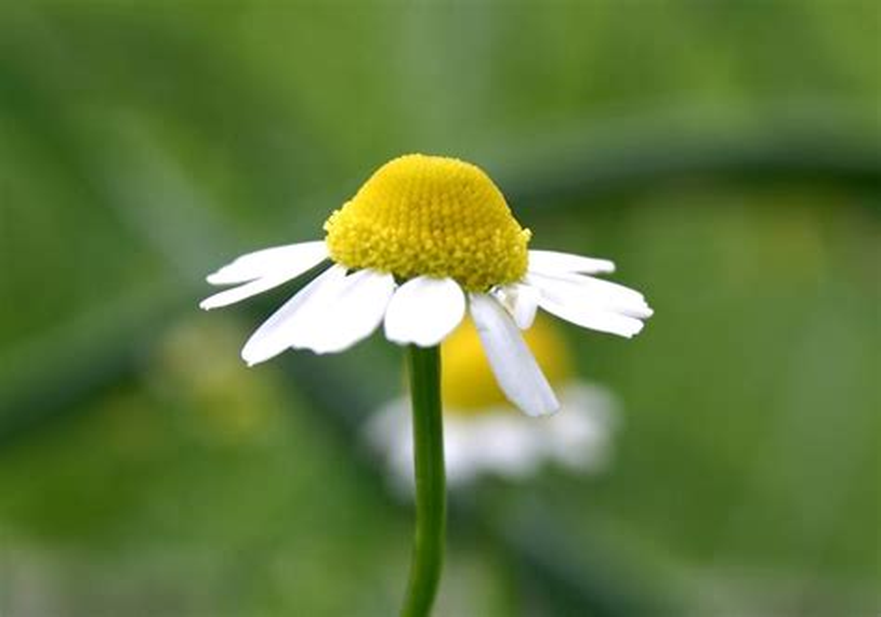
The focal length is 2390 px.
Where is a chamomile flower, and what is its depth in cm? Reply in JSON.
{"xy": [428, 277], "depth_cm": 10.1}
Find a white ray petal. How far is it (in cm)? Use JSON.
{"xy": [595, 292], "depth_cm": 10.5}
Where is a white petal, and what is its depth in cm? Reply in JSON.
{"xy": [512, 357], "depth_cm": 9.6}
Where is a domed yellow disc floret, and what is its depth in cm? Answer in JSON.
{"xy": [430, 225], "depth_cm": 10.5}
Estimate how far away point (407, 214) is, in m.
0.106
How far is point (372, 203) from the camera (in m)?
0.107
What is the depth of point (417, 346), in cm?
9.4
